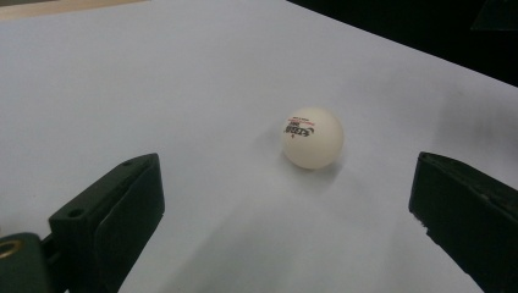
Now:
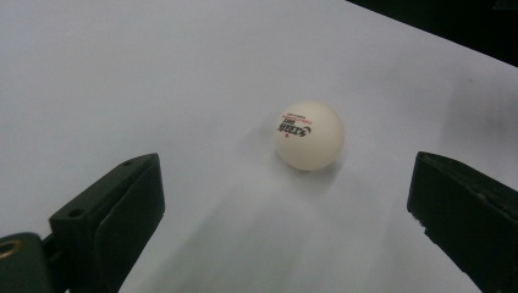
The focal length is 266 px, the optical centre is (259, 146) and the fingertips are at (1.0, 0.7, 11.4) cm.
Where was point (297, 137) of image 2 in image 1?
[302, 137]
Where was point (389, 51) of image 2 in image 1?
[384, 67]
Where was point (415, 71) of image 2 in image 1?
[409, 84]
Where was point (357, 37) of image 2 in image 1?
[354, 54]
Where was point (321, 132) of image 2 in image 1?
[323, 133]
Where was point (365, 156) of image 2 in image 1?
[364, 159]
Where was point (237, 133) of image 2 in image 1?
[246, 137]
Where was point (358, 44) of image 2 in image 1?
[356, 60]
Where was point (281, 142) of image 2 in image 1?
[287, 142]
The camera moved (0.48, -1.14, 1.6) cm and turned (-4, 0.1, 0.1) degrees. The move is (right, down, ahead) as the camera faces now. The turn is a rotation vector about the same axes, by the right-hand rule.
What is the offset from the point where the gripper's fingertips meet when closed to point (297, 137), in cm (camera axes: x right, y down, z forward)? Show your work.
Match in image 1: (302, 137)
Lens distortion: small
With the camera's turn undone = (302, 137) rotated by (4, -0.1, -0.1) degrees = (302, 118)
Disparity in y = 118 - 137 = -19 px
Pixels from centre = 118 - 146 = -28 px
Depth = (focal length * move down - pixels from centre * move ahead) / disparity = (266 * (-1.14) - (-28) * 1.6) / (-19) = (-303.24 - (-44.8)) / (-19) = -258.44 / (-19) = 13.6 cm
Right of the camera = (x - centre x) * depth / focal length = (297 - 259) * 13.6 / 266 = 1.9 cm
Down from the camera = (y - centre y) * depth / focal length = (137 - 146) * 13.6 / 266 = -0.5 cm
From the fingertips = (right, down, depth) - fingertips = (1.9, -0.5, 13.6) - (1.0, 0.7, 11.4) = (0.9, -1.2, 2.2) cm
Between the fingers? no
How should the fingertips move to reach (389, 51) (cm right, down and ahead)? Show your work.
Match in image 1: (384, 67)
Lens distortion: small
With the camera's turn undone = (384, 67) rotated by (4, -0.1, -0.1) degrees = (386, 46)
Disparity in y = 46 - 51 = -5 px, too small to triangulate
Estimated depth ~ 28.8 cm
Right of the camera ~ 14.2 cm
Down from the camera ~ -10.4 cm
From the fingertips = (right, down, depth) - fingertips = (14.2, -10.4, 28.8) - (1.0, 0.7, 11.4) = (13.2, -11.1, 17.4) cm
Between the fingers? no
